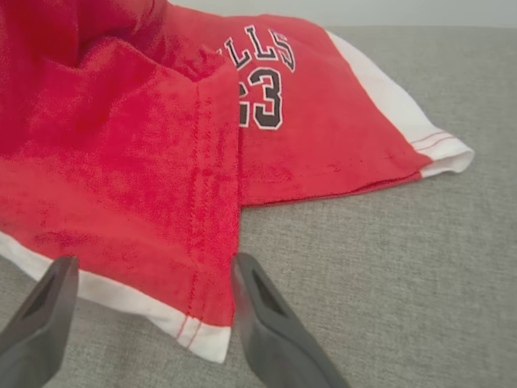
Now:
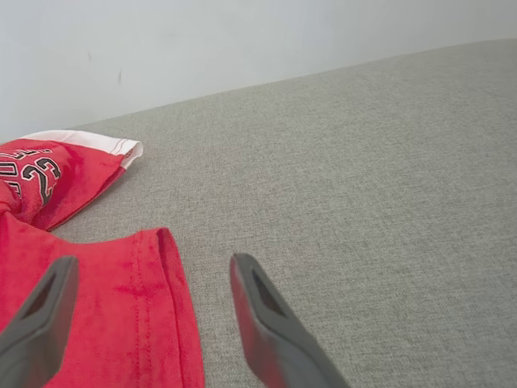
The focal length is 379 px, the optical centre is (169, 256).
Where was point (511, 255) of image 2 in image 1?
out of view
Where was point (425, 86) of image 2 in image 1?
out of view
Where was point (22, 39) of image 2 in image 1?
out of view
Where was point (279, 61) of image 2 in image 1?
out of view
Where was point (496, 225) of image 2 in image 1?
out of view
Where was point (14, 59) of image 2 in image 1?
out of view
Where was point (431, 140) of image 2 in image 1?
out of view
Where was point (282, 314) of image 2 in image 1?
on the gripper
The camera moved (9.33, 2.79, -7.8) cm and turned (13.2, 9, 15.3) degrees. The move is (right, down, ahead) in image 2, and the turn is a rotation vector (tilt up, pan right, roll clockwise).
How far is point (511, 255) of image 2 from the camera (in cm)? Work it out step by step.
In image 1: out of view, so can't triangulate
Depth by eye ≈ 16.5 cm
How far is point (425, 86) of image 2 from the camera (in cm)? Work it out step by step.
In image 1: out of view, so can't triangulate
Depth by eye ≈ 29.2 cm
